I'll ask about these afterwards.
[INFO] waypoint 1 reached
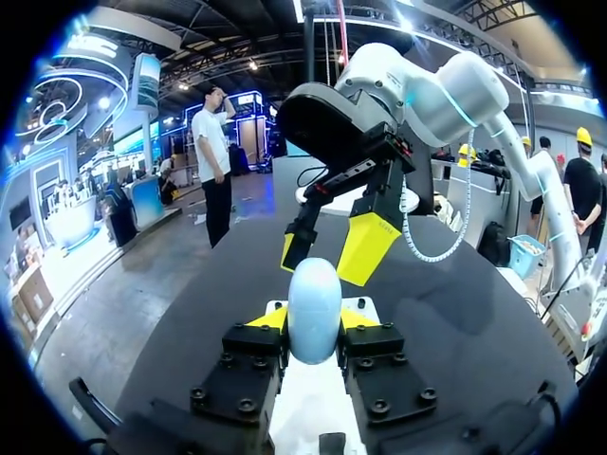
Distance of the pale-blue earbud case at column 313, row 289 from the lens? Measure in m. 0.073 metres
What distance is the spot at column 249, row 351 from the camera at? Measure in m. 0.065 metres
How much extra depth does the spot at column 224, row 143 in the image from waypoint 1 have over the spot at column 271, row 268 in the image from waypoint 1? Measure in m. 1.049 metres
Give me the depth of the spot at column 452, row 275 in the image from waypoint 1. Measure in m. 0.319 metres
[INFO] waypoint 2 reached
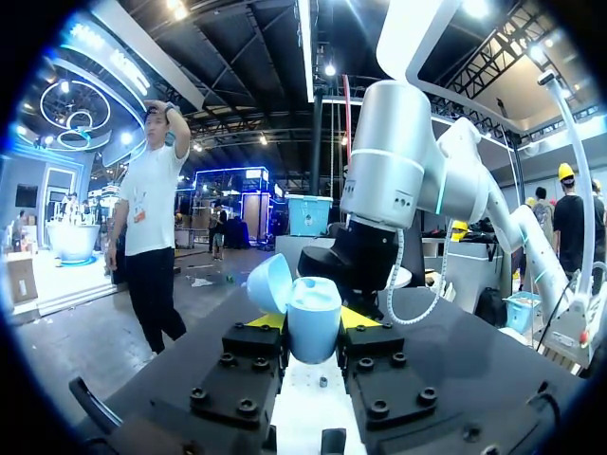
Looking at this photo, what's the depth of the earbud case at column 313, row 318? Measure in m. 0.083 metres
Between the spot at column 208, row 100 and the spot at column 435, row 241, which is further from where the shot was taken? the spot at column 208, row 100
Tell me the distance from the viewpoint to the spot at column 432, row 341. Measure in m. 0.294 metres
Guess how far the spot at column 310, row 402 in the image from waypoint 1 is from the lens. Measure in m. 0.143 metres
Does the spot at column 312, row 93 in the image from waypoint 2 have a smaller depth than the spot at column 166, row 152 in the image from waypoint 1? yes
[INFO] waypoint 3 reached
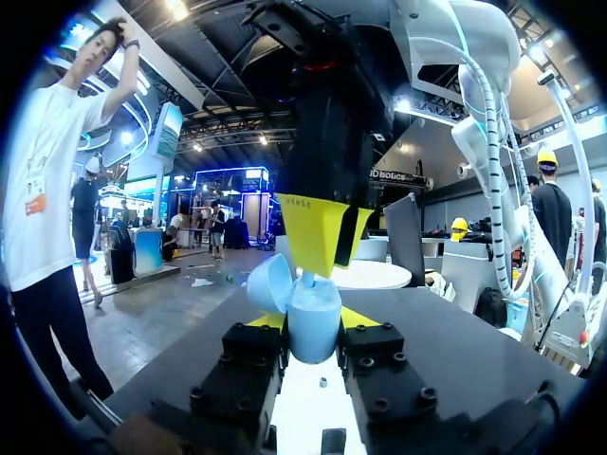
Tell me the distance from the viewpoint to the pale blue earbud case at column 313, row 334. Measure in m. 0.085 metres
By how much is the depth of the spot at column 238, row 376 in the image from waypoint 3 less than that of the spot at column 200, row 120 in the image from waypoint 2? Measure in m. 5.351 metres
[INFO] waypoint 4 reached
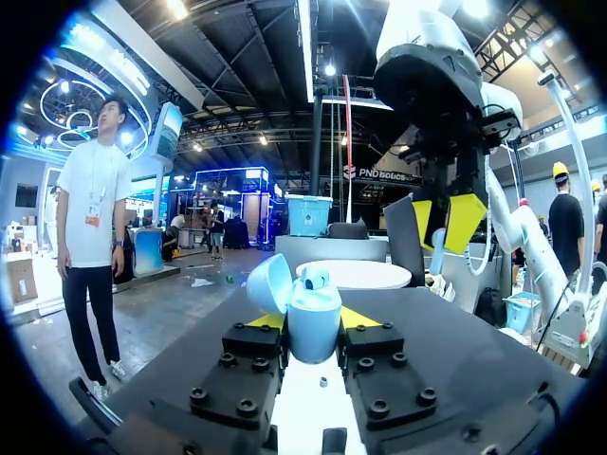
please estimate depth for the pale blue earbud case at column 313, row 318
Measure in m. 0.083 metres
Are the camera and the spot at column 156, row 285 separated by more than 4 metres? no
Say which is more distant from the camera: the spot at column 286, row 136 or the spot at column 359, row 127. the spot at column 286, row 136
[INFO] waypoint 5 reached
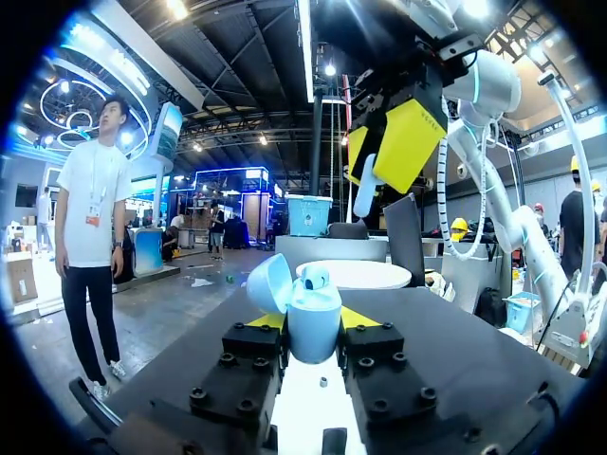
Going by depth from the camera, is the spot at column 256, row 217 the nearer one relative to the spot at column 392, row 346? no
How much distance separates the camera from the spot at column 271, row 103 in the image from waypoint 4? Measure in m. 5.177 metres
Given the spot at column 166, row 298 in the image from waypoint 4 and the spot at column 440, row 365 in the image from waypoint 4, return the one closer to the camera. the spot at column 440, row 365 in the image from waypoint 4
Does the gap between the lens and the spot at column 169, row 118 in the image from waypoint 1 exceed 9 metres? no
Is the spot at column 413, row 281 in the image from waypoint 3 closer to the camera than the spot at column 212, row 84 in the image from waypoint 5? yes
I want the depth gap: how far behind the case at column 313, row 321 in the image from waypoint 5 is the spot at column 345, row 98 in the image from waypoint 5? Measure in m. 2.503 metres
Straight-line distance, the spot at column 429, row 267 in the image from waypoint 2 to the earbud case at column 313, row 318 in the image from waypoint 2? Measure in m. 2.474 metres
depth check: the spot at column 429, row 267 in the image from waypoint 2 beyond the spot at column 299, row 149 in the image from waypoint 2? no
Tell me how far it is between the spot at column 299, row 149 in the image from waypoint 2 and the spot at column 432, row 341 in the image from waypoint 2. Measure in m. 6.563 metres
